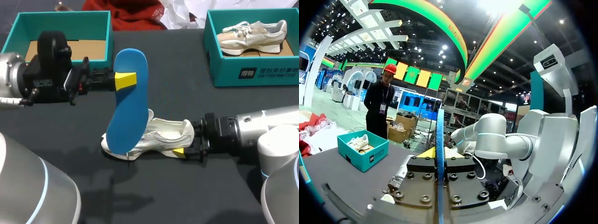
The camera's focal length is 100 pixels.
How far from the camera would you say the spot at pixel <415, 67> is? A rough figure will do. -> 6.6 m.
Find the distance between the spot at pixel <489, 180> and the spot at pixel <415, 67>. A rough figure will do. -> 7.6 m.
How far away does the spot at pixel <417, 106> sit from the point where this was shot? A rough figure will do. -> 6.2 m.
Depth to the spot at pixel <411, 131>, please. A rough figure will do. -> 3.4 m.
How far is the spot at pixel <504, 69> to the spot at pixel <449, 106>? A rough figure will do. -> 5.5 m.
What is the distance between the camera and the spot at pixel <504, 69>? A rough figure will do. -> 5.2 m.
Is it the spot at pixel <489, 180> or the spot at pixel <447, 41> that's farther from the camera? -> The spot at pixel <447, 41>.
